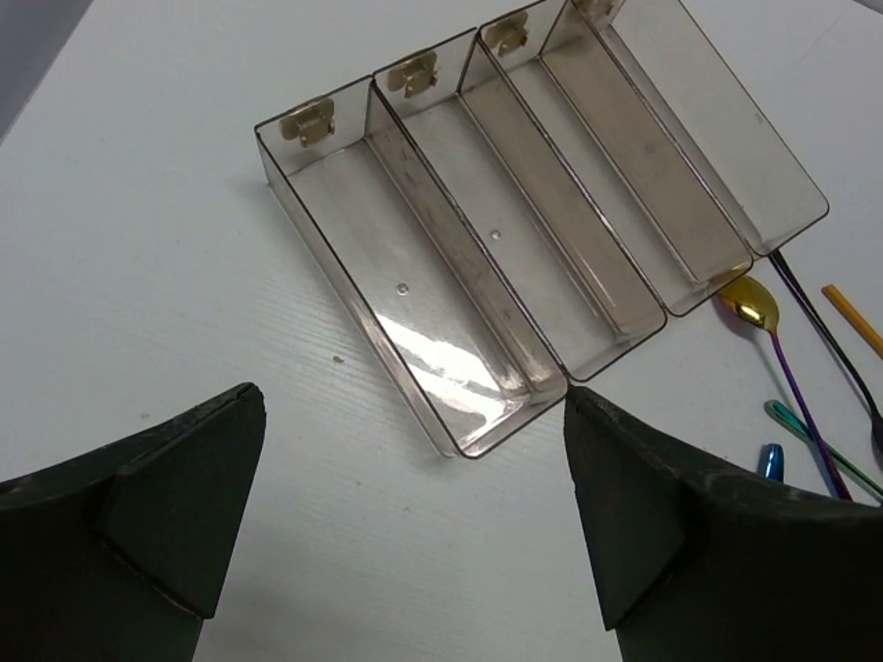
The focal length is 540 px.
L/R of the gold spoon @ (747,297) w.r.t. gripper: right
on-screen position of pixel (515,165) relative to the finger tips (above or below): above
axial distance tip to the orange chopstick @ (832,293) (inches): 8.5
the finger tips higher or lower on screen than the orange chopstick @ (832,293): lower
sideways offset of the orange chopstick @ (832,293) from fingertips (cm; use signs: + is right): +32.3
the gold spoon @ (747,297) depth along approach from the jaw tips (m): 0.196
